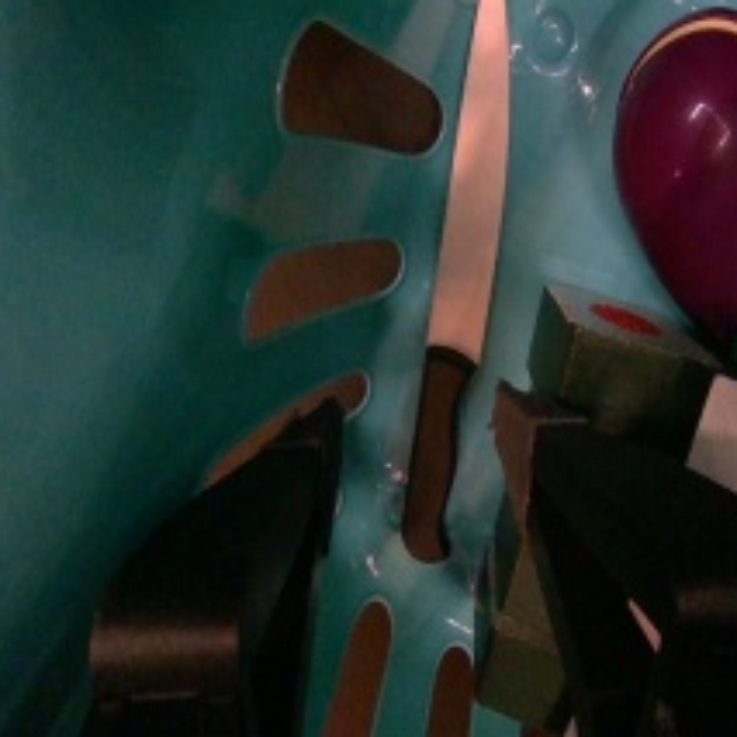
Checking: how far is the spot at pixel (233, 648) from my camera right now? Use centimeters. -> About 7.0 cm from the camera.
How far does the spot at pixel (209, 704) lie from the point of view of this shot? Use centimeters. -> Maybe 7.1 cm.
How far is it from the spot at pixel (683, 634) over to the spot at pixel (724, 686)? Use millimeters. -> 6 mm or so.
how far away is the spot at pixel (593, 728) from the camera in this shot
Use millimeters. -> Roughly 98 mm from the viewpoint.
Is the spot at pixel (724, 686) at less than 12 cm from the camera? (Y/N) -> Y
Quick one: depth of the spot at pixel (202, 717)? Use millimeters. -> Its depth is about 70 mm.
